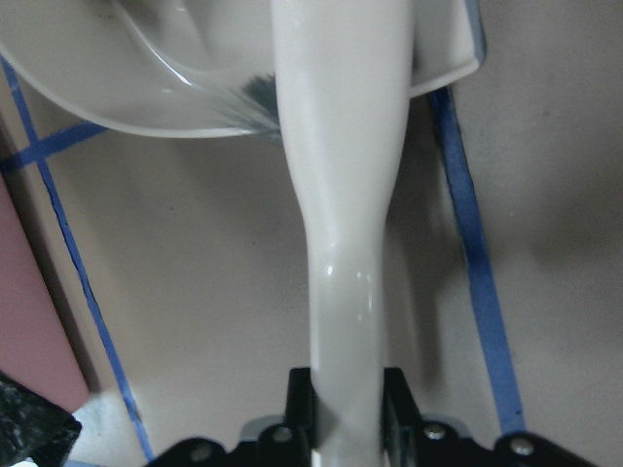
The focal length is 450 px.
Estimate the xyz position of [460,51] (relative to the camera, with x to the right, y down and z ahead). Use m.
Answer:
(0.049, -0.061, 0.153)

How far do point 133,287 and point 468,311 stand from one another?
19.0 cm

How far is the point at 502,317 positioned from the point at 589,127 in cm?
7.4

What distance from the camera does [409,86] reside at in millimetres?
142

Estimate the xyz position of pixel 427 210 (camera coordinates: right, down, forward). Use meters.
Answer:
(0.043, -0.008, 0.175)

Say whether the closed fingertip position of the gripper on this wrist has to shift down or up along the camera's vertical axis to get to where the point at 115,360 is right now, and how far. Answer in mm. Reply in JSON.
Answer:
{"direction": "down", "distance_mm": 25}

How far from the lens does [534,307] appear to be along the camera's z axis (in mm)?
166

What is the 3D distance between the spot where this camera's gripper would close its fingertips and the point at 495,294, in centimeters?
6.9

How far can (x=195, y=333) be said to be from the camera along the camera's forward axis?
253mm

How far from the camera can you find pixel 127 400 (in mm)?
300

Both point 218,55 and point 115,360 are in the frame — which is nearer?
point 218,55

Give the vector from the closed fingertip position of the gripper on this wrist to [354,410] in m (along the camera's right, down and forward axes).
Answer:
(0.001, -0.004, -0.020)

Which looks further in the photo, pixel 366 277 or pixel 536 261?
pixel 536 261

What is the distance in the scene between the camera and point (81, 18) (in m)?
0.183

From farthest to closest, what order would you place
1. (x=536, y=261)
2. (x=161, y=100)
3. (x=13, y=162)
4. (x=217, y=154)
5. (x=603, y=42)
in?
1. (x=13, y=162)
2. (x=217, y=154)
3. (x=161, y=100)
4. (x=536, y=261)
5. (x=603, y=42)

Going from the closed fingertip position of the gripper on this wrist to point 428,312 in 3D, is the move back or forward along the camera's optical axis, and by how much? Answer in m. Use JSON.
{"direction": "forward", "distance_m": 0.026}

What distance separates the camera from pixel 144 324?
27.1 centimetres

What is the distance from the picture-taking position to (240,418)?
0.254 meters

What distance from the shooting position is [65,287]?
0.977ft

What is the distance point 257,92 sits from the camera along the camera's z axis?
187 millimetres

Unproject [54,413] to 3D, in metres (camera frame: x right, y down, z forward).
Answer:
(-0.167, 0.116, 0.284)

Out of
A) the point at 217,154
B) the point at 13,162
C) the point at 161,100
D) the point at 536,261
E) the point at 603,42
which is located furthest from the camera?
the point at 13,162

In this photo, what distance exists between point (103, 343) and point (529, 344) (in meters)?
0.255

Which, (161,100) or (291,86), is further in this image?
(161,100)

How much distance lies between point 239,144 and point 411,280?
9.7 cm

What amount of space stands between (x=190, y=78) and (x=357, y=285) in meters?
0.123

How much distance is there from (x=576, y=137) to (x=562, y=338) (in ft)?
0.238
